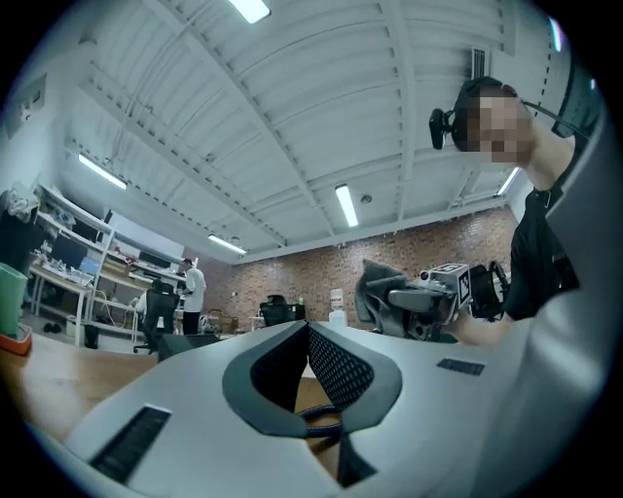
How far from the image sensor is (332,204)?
304.5cm

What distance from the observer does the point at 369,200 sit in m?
2.358

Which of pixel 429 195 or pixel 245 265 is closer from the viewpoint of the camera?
pixel 429 195

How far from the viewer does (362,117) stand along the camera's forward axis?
1445mm

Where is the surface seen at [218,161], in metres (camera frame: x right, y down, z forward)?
(-1.432, -1.331, 1.872)

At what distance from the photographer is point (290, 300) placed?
12.072 feet

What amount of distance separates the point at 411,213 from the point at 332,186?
7.312ft

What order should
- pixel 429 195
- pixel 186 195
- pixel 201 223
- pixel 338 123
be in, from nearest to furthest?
pixel 338 123 → pixel 186 195 → pixel 429 195 → pixel 201 223

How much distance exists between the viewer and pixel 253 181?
91.77 inches

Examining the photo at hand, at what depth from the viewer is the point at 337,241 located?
3.745 metres

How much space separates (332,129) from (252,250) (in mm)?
4213

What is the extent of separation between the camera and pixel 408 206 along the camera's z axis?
10.067 ft

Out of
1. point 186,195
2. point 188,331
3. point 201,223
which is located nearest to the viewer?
point 188,331

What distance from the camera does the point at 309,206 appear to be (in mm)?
3076

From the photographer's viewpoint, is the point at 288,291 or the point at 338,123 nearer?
the point at 338,123

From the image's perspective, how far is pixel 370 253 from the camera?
3.349 metres

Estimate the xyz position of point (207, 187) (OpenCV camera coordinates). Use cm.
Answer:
(-180.6, -105.9, 216.5)

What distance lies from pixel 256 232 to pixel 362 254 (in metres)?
2.827

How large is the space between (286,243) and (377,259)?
8.561 ft

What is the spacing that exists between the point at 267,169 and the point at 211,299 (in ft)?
16.941

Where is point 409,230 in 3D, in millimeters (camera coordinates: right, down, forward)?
(2391, -426, 3181)

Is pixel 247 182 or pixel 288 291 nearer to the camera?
pixel 247 182

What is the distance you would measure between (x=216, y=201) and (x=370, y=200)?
9.800 feet
